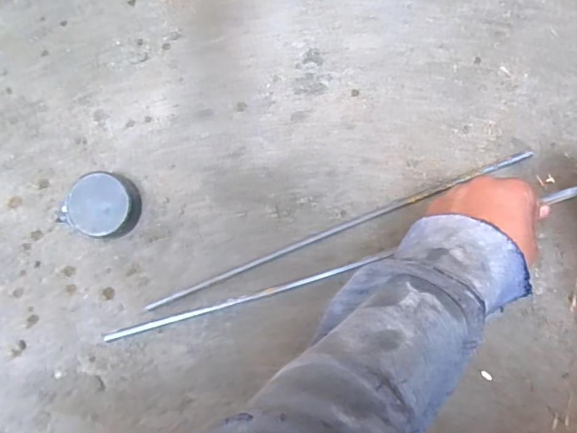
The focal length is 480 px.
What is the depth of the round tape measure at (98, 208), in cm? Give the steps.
Edges: (58, 210), (141, 210)
True size ≈ 8.4 cm
Size in the image = 141 - 58 = 83 px
Distance = focal length * true size / size in the image = 480 * 8.4 / 83 = 48.6 cm
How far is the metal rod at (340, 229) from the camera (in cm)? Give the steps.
Edges: (143, 309), (532, 151)
True size ≈ 41.4 cm
Size in the image = sqrt((532 - 143)^2 + (309 - 151)^2) = 420 px
Distance = focal length * true size / size in the image = 480 * 41.4 / 420 = 47.3 cm
